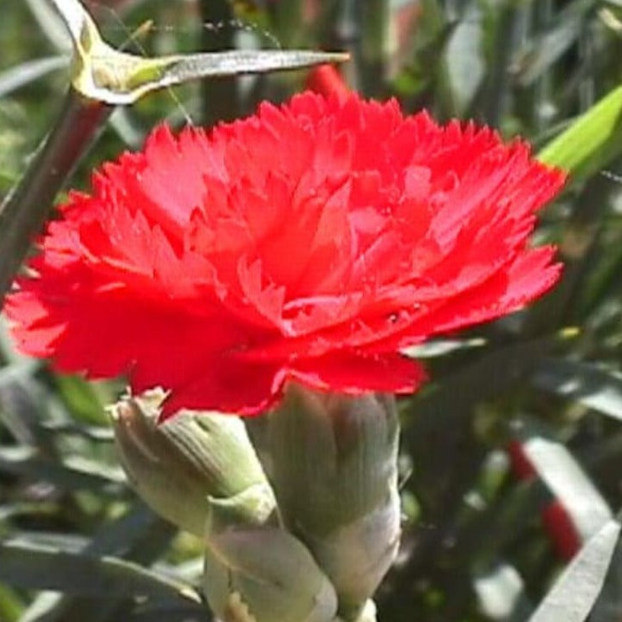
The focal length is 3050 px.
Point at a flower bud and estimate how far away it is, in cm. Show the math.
Pixel: (191, 465)
Edges: (110, 413), (269, 514)
Apparent size = sqrt((269 - 110)**2 + (514 - 413)**2) = 188 px
Actual size ~ 1.8 cm
Distance = focal length * actual size / apparent size = 3050 * 1.8 / 188 = 29.2 cm
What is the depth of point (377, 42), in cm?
41.8
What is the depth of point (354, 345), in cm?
26.7
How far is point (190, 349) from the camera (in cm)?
27.3
